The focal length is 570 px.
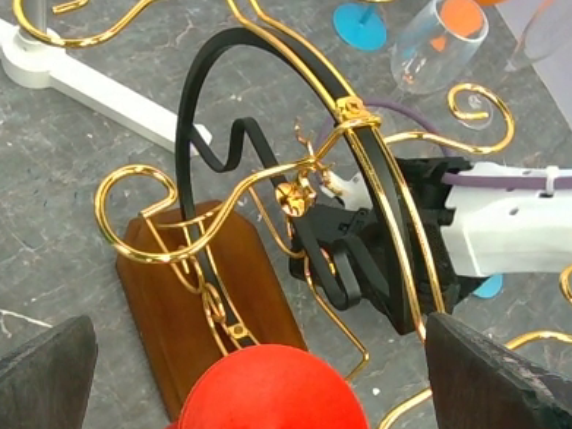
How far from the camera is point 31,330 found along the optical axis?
0.452 m

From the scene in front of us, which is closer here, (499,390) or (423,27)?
(499,390)

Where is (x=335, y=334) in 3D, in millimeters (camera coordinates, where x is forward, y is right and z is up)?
(546, 47, -116)

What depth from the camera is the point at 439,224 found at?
1.164ft

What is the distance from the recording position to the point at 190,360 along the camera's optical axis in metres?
0.473

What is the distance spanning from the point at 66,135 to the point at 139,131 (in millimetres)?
68

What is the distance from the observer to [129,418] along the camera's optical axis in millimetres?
448

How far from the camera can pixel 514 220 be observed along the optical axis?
13.08 inches

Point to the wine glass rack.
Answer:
(187,311)

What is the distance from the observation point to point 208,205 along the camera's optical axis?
55.4 cm

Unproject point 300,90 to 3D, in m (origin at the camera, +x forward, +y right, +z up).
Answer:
(0.665, 0.016, 0.141)

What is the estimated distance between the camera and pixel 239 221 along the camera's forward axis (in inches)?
21.65

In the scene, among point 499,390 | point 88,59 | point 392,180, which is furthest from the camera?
point 88,59

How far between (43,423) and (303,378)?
127mm

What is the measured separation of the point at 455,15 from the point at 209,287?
1.096 feet

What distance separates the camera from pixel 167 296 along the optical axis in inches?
19.25

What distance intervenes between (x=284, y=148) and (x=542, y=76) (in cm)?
48.4

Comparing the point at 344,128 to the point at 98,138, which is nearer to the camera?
the point at 344,128
